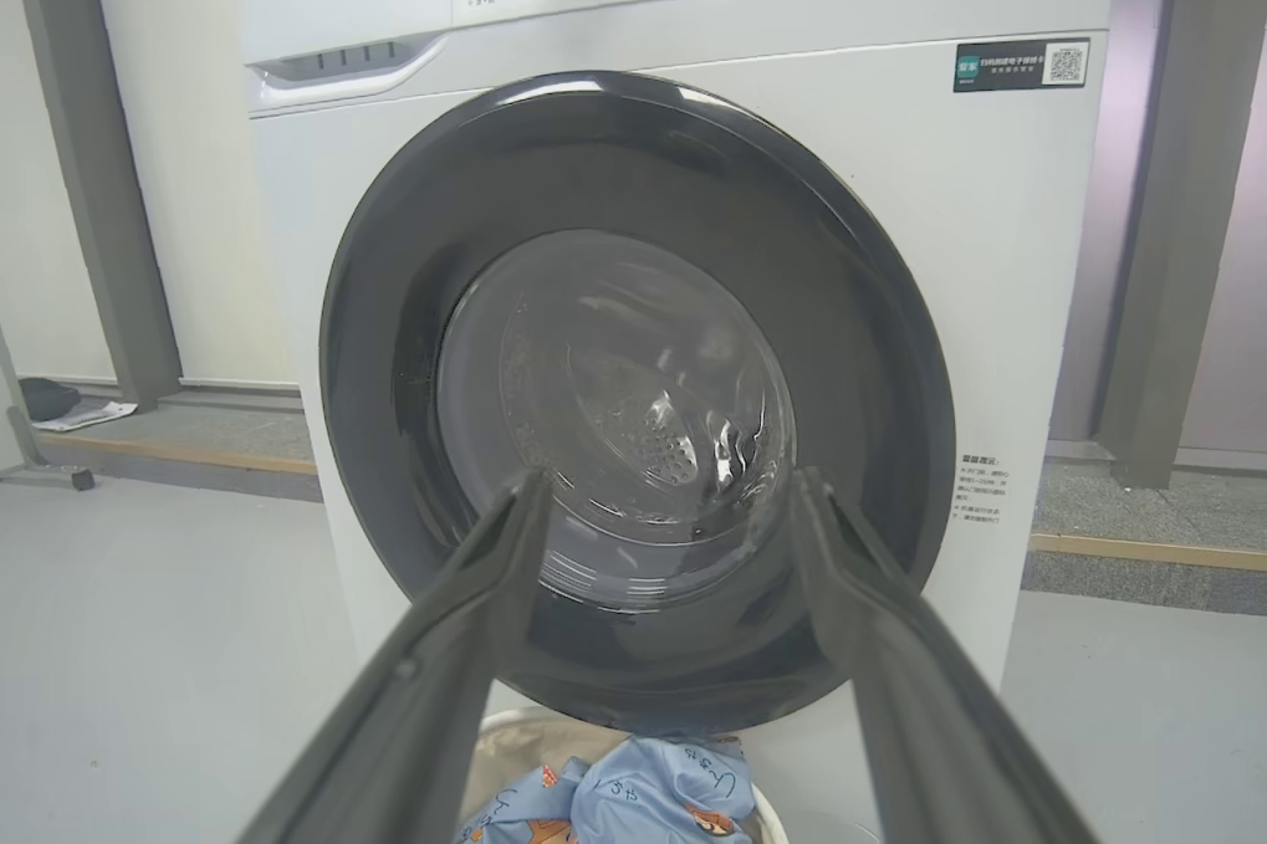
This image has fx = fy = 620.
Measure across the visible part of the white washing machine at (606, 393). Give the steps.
True size ≈ 58.4 cm
Endpoints: (302, 393), (1052, 393)
Apparent size = 1052 - 302 = 750 px
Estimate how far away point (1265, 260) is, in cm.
108.0
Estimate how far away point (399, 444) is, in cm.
51.3
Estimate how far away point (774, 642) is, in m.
0.431
